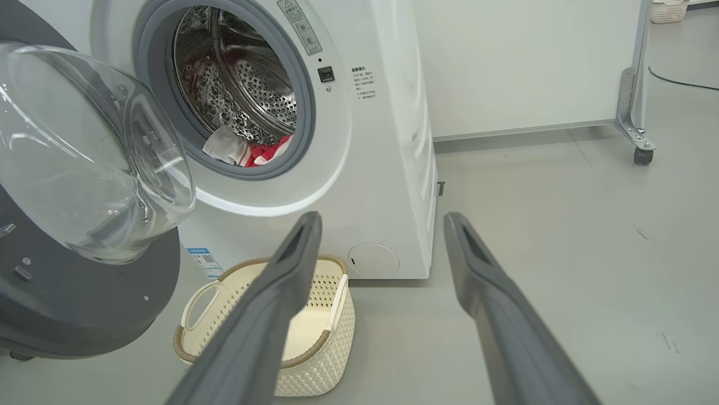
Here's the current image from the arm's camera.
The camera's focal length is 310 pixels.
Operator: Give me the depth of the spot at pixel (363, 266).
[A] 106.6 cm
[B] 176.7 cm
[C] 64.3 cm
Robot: C
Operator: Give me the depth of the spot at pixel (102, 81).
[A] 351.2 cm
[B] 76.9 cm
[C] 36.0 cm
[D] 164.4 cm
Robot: C
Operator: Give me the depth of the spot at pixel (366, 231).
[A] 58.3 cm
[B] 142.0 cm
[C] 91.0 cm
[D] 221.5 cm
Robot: A
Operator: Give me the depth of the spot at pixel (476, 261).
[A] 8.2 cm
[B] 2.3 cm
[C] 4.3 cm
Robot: A
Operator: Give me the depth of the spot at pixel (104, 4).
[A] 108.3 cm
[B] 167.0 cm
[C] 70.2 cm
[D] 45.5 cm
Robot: D
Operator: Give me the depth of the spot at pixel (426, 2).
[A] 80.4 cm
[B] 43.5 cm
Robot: A
